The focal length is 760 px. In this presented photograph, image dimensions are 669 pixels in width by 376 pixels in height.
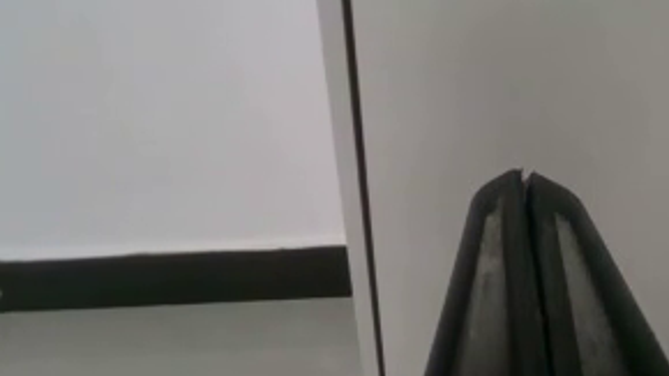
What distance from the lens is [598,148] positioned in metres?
0.324

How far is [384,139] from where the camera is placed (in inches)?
12.54

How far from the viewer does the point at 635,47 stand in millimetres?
290

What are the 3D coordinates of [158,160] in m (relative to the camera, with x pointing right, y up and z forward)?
(-0.155, 0.024, 0.724)

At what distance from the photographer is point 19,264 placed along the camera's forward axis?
0.815 m

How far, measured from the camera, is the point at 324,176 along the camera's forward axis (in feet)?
2.348

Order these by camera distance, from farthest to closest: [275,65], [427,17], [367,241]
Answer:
[275,65] → [367,241] → [427,17]

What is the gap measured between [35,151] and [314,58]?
0.890ft

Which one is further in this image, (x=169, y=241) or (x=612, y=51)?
(x=169, y=241)

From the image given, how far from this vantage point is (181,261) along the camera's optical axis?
2.616 feet

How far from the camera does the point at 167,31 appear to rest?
0.638 metres

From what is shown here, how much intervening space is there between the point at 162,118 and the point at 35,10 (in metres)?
0.125

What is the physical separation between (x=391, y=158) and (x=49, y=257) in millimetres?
578

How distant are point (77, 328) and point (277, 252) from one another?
0.753 feet

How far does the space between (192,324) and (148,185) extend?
0.163m

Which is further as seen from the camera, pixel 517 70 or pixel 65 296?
pixel 65 296

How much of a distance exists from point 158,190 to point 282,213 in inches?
4.55

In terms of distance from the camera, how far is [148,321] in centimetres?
82.6

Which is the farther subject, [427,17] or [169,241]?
[169,241]

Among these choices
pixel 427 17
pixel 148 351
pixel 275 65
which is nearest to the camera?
pixel 427 17

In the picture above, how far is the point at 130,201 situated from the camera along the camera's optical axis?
760 millimetres

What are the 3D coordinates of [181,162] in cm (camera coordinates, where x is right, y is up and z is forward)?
(-13.5, 2.2, 72.4)

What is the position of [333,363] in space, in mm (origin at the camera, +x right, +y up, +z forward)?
(0, -175, 759)
